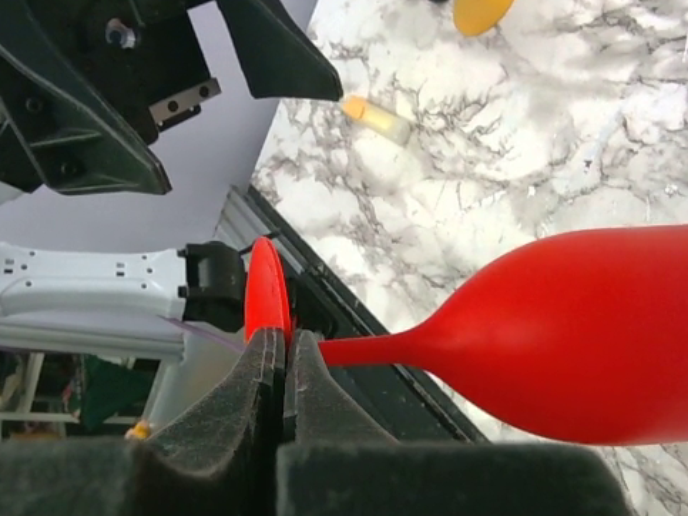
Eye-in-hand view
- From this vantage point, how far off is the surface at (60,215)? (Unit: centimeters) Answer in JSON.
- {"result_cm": 79.5}
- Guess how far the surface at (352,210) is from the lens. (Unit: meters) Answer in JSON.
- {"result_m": 0.624}
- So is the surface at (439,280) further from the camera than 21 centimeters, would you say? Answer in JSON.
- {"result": true}
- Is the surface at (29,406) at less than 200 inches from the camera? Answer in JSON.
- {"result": true}
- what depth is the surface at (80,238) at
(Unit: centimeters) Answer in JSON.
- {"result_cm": 82.6}
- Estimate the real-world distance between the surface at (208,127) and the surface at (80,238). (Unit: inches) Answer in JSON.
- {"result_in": 10.2}
